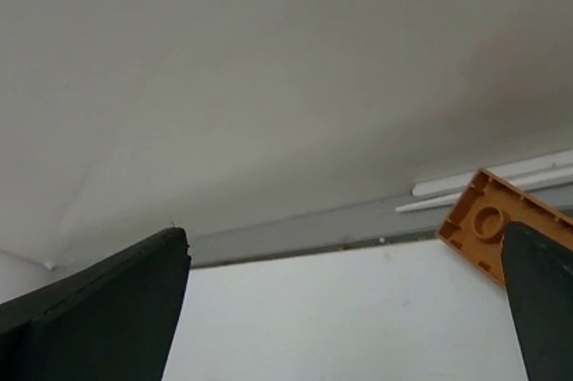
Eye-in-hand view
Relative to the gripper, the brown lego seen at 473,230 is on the right.
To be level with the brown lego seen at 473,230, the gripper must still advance 1.2 in.
